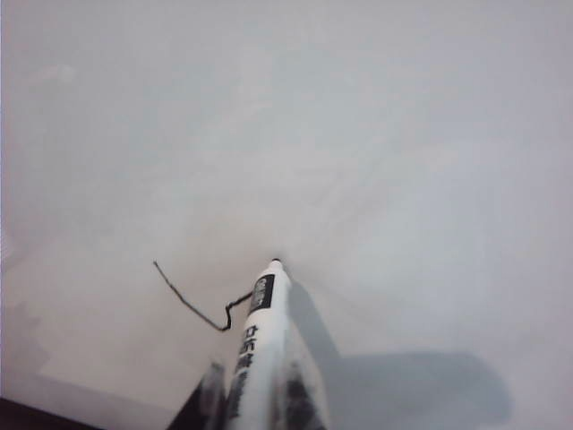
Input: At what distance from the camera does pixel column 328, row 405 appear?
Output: about 9.3 inches
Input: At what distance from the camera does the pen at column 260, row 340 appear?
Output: about 4.4 inches
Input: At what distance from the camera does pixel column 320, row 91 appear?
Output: about 5.8 inches
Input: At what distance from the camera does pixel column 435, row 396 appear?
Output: about 7.8 inches
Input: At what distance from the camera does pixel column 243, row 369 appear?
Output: about 4.0 inches
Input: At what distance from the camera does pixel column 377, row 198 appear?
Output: about 6.2 inches
